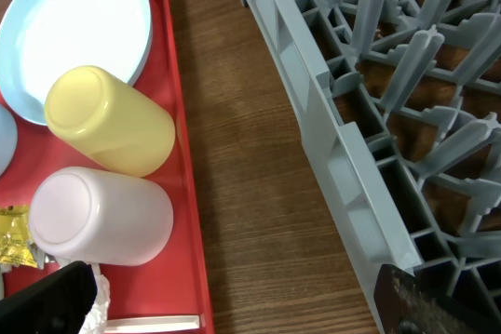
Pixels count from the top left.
Input: If fog creeps into the image from the top edge, which of the yellow cup @ column 102, row 116 or the white cup @ column 101, row 210 is swallowed first?
Output: The yellow cup
Input: Does the red tray @ column 161, row 287 come before or after the image centre in a left-to-right scan?
Output: Before
Input: If the camera image were flipped horizontally, on which side of the white cup @ column 101, row 210 would the yellow wrapper appear, left or right?
Output: Right
Input: If you crop this photo from the top edge downward, is the yellow wrapper the last of the two to be cut away, compared with the yellow cup @ column 102, row 116?
Output: Yes
Input: With the photo rotated by one half turn, is the yellow cup @ column 102, row 116 to the right or left of the yellow wrapper?
Output: Left
Input: Would a person facing the camera need to reach to their left to get the white cup @ column 101, row 210?
Output: No
